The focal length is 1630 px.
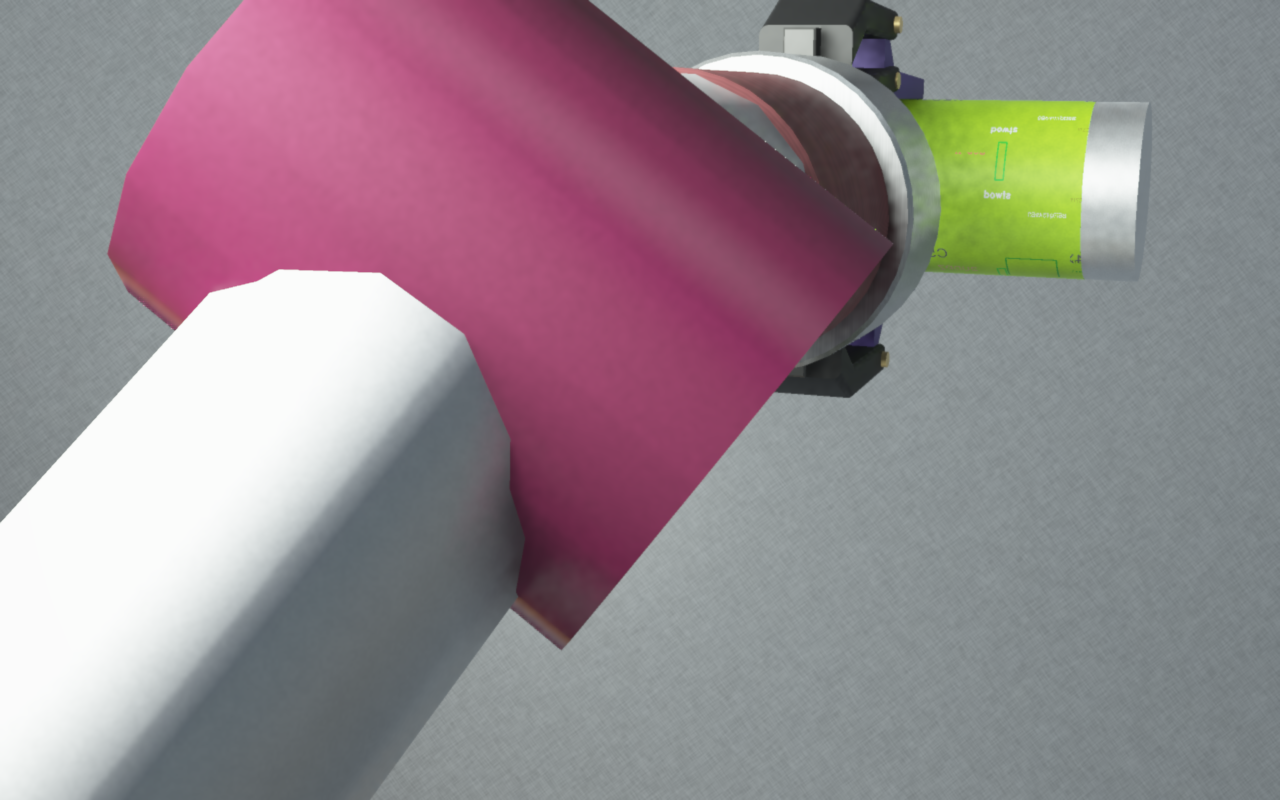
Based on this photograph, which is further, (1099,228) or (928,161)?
(1099,228)

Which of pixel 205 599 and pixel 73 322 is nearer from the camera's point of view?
pixel 205 599

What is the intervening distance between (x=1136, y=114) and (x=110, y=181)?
1.18 m

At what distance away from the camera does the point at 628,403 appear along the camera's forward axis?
214 mm

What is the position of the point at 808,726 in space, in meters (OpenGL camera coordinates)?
(0.147, -0.286, -1.426)

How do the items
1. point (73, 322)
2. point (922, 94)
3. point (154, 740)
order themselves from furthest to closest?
point (73, 322) > point (922, 94) > point (154, 740)

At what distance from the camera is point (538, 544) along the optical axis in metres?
0.23

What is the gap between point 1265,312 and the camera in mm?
1456

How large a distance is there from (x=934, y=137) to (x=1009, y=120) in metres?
0.02

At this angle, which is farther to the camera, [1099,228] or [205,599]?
[1099,228]

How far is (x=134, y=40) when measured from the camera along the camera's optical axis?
1478 millimetres

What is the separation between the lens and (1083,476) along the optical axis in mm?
1444

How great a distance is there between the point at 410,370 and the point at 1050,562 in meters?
1.29

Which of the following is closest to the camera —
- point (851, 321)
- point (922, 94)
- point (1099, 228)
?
point (851, 321)

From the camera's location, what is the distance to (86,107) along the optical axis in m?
1.47

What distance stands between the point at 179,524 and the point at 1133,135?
33.8 centimetres

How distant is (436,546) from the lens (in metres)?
0.21

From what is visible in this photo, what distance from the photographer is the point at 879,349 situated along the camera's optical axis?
46.0 cm

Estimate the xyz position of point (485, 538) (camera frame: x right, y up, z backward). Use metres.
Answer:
(-0.021, -0.019, -0.220)

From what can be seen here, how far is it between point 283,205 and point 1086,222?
0.30 meters

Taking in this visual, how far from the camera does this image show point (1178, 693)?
1.43m

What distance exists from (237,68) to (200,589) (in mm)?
70

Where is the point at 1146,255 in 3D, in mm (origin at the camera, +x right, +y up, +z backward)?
(453, 129, -1460)
